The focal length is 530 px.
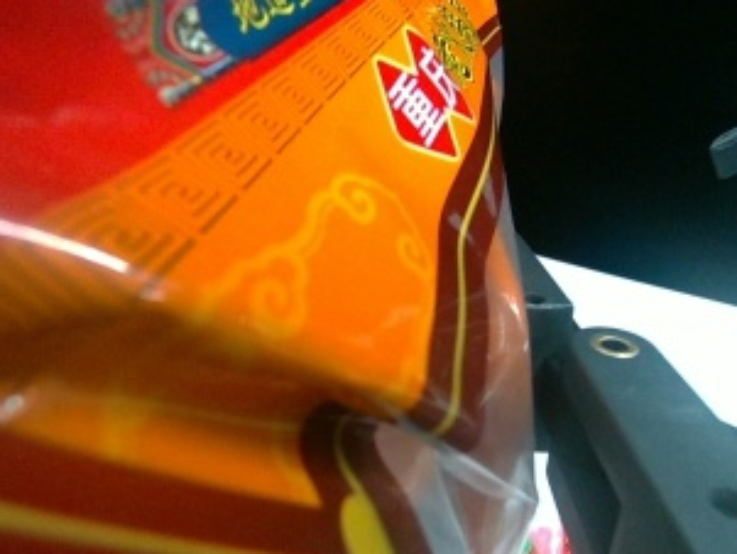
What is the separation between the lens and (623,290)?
522 millimetres

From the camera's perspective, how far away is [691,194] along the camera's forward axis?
1.897 feet

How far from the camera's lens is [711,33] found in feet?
1.678

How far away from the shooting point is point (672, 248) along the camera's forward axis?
61.0 centimetres

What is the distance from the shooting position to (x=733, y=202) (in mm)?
557

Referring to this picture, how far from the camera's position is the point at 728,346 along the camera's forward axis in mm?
447

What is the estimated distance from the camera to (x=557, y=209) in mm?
679

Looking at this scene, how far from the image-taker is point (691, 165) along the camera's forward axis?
569 mm

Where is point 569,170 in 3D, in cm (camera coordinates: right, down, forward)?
(24.8, -13.1, 65.1)

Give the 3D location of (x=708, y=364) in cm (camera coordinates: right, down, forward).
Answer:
(28.2, 7.2, 43.2)

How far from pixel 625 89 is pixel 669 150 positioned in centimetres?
8.3

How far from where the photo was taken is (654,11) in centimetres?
53.0

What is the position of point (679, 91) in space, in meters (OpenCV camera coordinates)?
(0.325, -0.193, 0.548)

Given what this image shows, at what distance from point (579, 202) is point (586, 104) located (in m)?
0.118
